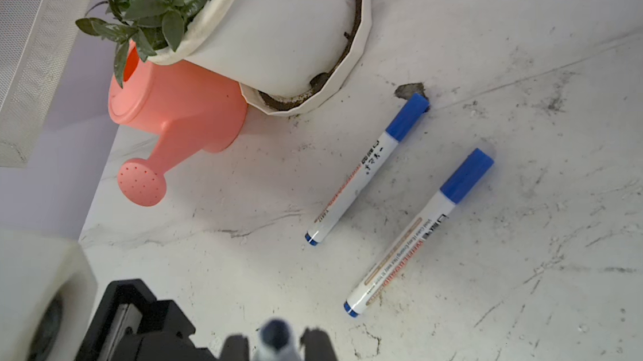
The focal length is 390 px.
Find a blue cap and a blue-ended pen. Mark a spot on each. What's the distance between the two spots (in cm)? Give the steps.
Blue cap: at (465, 177), depth ~ 24.0 cm
Blue-ended pen: at (415, 108), depth ~ 27.5 cm
Difference in the image plane ~ 4.6 cm
Depth difference = 27.5 - 24.0 = 3.5 cm
Total distance = sqrt(difference in the image plane**2 + depth difference**2) = sqrt(4.6**2 + 3.5**2) = 5.8 cm
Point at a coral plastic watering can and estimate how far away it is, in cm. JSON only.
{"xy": [178, 101], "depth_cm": 37.2}
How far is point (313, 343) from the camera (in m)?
0.088
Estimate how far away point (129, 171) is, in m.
0.315
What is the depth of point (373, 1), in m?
0.342
